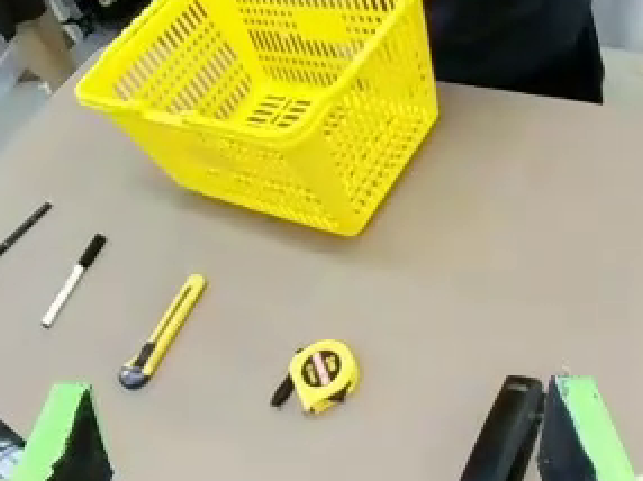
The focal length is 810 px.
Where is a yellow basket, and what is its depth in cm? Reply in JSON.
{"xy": [273, 79], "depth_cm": 106.1}
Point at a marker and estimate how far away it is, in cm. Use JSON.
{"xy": [97, 241], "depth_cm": 98.6}
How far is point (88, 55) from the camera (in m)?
3.43
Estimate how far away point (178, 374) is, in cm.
79.1
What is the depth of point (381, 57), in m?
0.77
